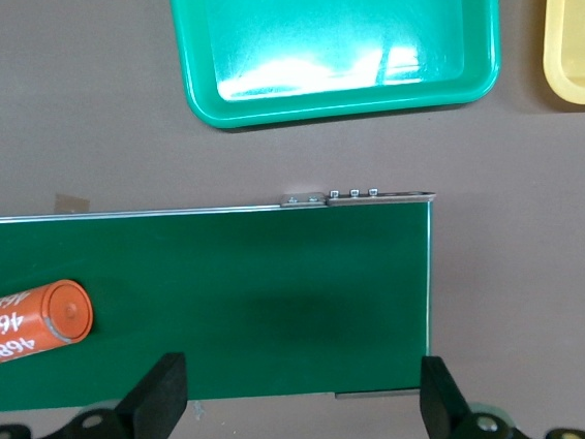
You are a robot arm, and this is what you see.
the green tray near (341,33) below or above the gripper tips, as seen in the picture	above
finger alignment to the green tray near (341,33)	right 2.0 cm, up 19.5 cm
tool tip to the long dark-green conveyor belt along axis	13.6 cm
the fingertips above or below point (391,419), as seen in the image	above
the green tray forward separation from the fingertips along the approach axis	19.2 cm
